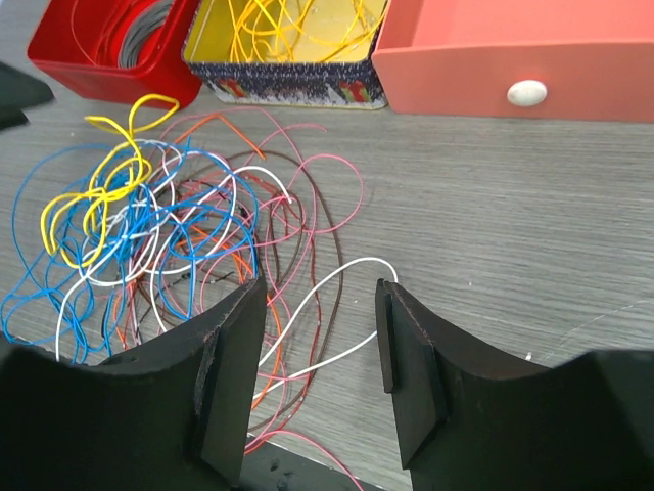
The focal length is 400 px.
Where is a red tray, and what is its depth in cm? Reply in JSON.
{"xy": [76, 43], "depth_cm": 44.2}
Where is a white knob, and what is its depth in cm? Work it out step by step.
Position in the image: (527, 92)
Edges: (527, 80), (527, 106)
Size in the image = 106 − 80 = 26 px
Real size ≈ 1.6 cm
Depth = focal length × real size / size in the image = 400 × 1.6 / 26 = 24.6 cm
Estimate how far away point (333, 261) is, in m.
0.289
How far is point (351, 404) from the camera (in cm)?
25.9
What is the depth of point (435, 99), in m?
0.274
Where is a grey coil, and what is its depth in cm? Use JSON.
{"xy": [150, 19], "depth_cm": 42.5}
